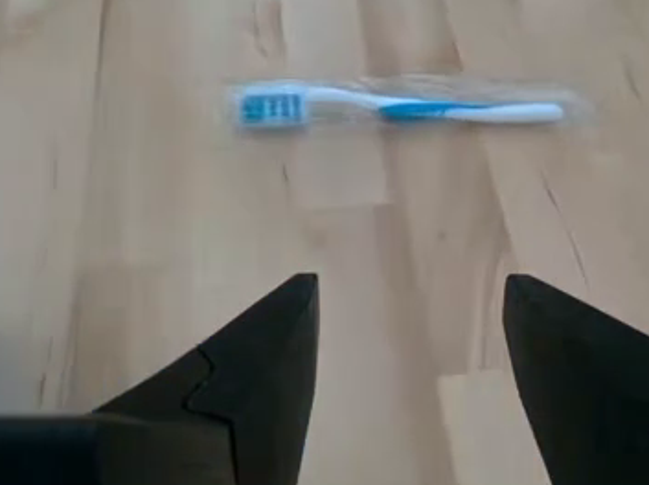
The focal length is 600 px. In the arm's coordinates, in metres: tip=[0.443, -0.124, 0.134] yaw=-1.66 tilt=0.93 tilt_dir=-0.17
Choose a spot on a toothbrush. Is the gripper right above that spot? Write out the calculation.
Toothbrush: pixel (394, 107)
Spot straight below the gripper: (352, 448)
Offset right in the picture: about 0.017 m
Offset up in the picture: about 0.155 m
Picture right, in the arm's axes = (cos(yaw), sin(yaw)) = (cos(-1.66), sin(-1.66)) = (-0.089, -0.996)
Picture up, in the arm's axes = (-sin(yaw), cos(yaw)) = (0.996, -0.089)
Move = offset right * picture right + offset up * picture up = 0.017 * (-0.089, -0.996) + 0.155 * (0.996, -0.089) = (0.153, -0.031) m
New position = tip + move = (0.443, -0.124) + (0.153, -0.031) = (0.596, -0.155) m
Length of the move = sqrt(0.153^2 + (-0.031)^2) = 0.156 m
Lined up (within 0.02 m)? 0.156 >= 0.02, so no
